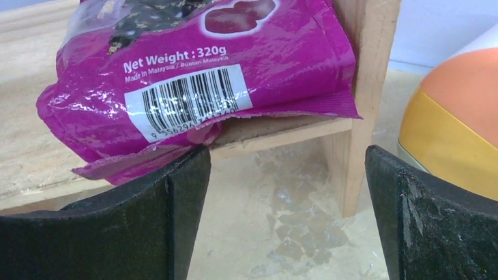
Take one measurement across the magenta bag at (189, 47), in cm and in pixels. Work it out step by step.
True size ≈ 12.2 cm
Edge pixels: (46, 88), (332, 8)
Apparent size = sqrt((332 - 46)^2 + (88 - 8)^2) = 297 px
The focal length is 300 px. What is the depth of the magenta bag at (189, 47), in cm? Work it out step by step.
Distance from the camera = focal length * true size / apparent size = 300 * 12.2 / 297 = 12.3 cm
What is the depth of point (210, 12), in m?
0.126
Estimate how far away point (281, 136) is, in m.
0.166
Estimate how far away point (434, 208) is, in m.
0.079
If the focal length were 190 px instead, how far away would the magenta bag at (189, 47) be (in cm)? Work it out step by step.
Distance from the camera = focal length * true size / apparent size = 190 * 12.2 / 297 = 7.8 cm
